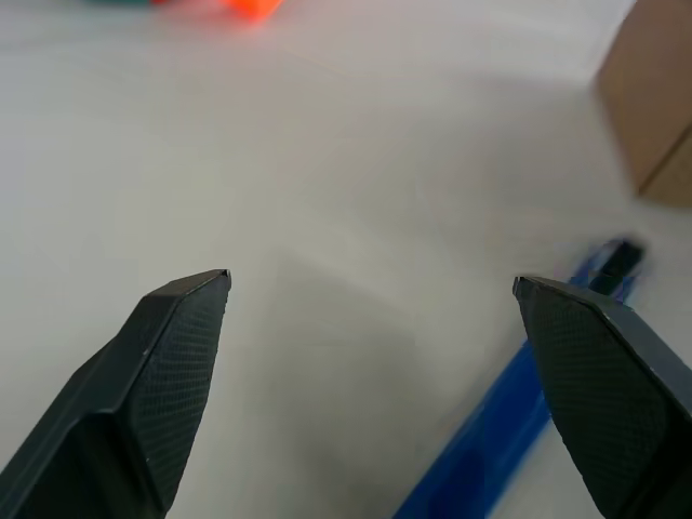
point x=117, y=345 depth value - 2.6 in
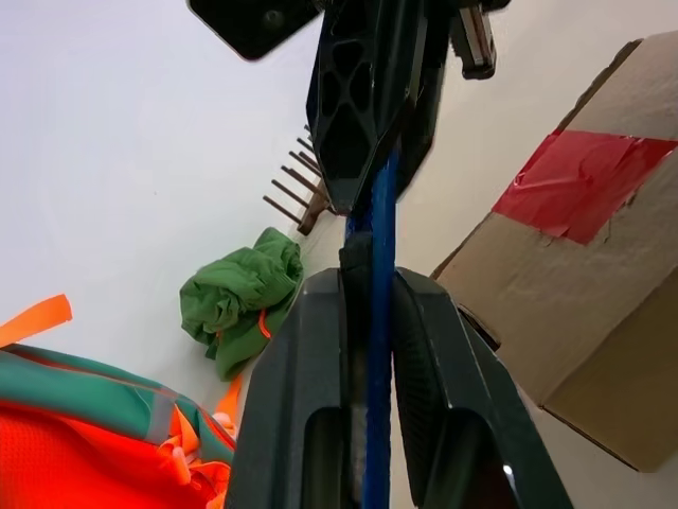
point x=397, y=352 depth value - 3.2 in
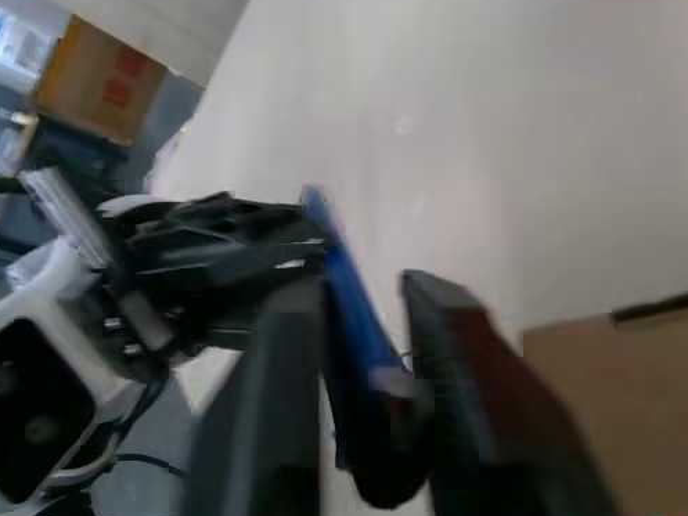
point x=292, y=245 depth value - 5.3 in
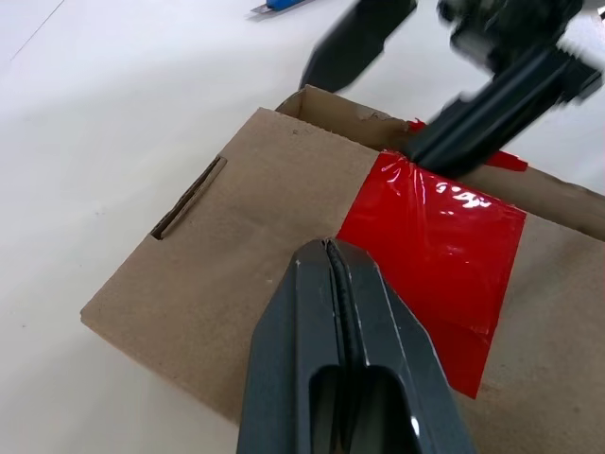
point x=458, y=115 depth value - 4.8 in
